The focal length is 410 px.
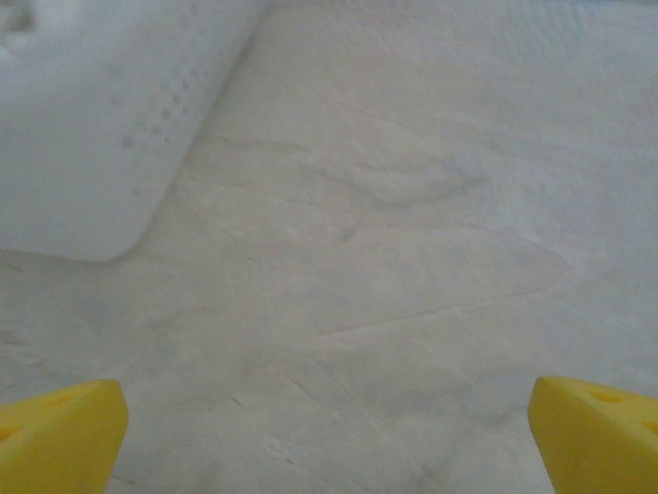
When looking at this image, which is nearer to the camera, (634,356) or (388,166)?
(634,356)

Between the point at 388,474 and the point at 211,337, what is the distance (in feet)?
0.265

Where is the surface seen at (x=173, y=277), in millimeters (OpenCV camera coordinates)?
(-65, 13, 174)

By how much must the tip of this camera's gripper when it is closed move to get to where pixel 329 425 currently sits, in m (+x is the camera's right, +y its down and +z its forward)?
(0.001, 0.026, 0.047)

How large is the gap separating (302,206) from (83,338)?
0.109 meters

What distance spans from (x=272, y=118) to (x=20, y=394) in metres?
0.181

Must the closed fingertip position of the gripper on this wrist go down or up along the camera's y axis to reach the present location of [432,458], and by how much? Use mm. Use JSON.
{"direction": "down", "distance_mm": 35}

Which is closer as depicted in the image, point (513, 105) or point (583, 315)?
point (583, 315)

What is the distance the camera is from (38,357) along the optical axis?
15.2 centimetres

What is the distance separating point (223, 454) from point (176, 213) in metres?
0.112

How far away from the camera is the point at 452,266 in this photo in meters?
0.180

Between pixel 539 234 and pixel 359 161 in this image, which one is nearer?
pixel 539 234

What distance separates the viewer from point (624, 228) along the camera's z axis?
0.195 meters

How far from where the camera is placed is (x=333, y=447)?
136 millimetres

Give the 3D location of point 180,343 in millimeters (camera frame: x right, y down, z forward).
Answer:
(-56, 37, 157)

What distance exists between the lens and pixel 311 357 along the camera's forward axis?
0.154 meters

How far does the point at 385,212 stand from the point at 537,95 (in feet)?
0.497

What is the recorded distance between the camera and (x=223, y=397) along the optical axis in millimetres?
144

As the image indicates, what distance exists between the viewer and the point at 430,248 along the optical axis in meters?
0.186

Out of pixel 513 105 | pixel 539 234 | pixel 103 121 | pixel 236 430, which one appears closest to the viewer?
pixel 103 121

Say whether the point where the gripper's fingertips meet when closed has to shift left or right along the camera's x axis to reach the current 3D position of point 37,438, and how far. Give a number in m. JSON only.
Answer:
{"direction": "left", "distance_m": 0.049}

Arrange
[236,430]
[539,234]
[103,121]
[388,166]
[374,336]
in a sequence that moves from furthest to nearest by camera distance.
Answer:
1. [388,166]
2. [539,234]
3. [374,336]
4. [236,430]
5. [103,121]

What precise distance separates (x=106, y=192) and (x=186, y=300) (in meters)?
0.055

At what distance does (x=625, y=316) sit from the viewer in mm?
167

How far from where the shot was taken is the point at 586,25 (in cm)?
32.3

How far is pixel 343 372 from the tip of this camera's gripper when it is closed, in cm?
6.0

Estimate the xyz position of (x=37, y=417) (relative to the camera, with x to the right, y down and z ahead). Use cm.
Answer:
(-5.2, 3.1, 7.3)
